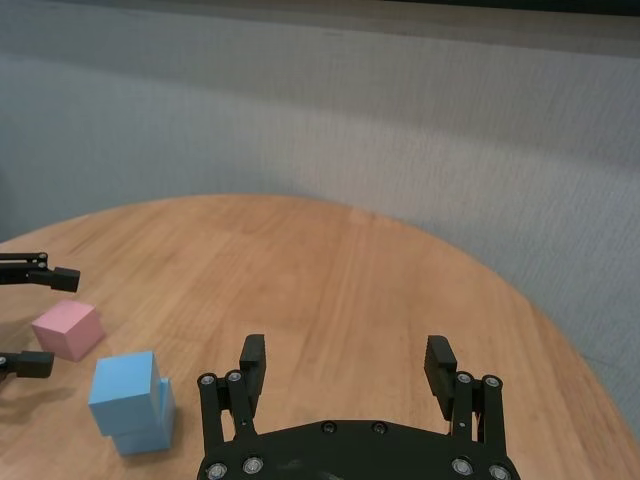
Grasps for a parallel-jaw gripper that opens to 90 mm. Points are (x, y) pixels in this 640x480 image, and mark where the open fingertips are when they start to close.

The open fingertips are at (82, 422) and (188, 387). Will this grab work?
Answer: Yes

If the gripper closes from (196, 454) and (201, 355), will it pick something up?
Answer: No

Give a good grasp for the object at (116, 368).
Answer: [[85, 416], [185, 397]]

